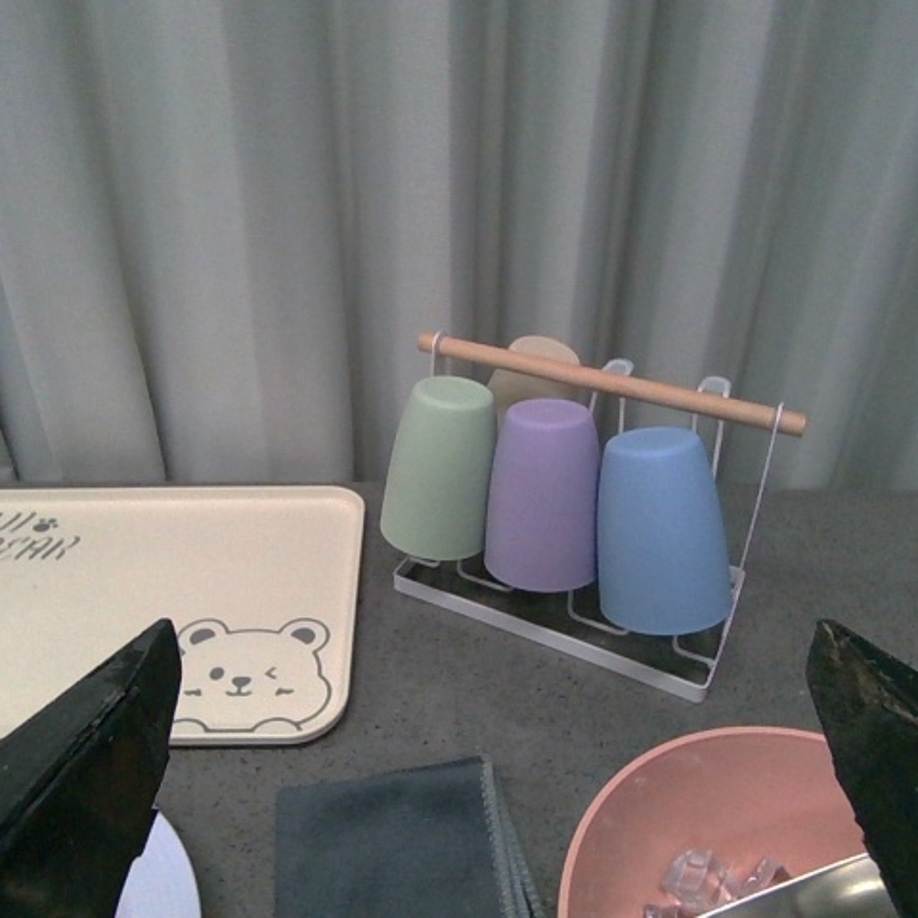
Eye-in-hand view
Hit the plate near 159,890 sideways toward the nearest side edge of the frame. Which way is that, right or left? left
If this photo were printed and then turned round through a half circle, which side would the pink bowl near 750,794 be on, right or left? left
